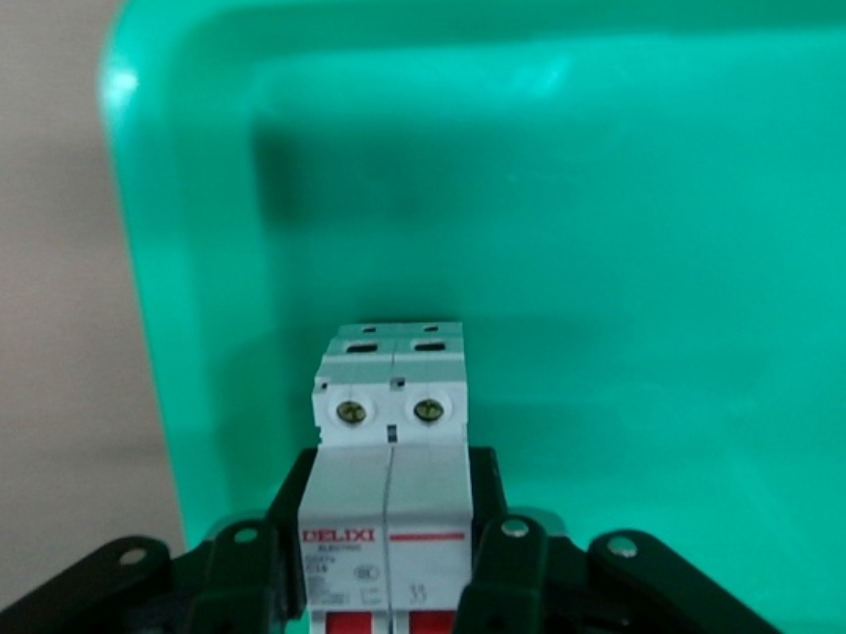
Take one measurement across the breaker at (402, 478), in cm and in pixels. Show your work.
True size ≈ 3.4 cm
Endpoints: (310, 478), (469, 478)
Apparent size = 469 - 310 = 159 px
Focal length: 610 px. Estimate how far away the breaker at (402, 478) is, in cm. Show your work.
Distance from the camera = focal length * true size / apparent size = 610 * 3.4 / 159 = 13.0 cm
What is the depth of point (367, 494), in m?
0.126
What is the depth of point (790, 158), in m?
0.165
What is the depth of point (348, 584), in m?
0.123
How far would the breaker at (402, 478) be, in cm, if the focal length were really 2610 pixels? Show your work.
Distance from the camera = focal length * true size / apparent size = 2610 * 3.4 / 159 = 55.8 cm
